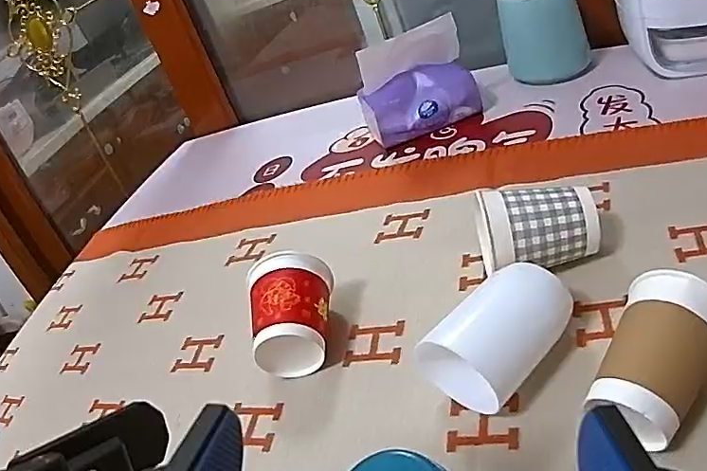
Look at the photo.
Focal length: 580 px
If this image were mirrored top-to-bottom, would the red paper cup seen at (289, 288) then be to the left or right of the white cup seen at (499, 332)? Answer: left
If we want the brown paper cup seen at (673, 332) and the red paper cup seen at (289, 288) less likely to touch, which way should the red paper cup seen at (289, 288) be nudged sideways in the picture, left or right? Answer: left
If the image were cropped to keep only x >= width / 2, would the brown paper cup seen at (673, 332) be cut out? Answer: no
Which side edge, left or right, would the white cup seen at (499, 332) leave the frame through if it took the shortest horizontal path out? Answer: right
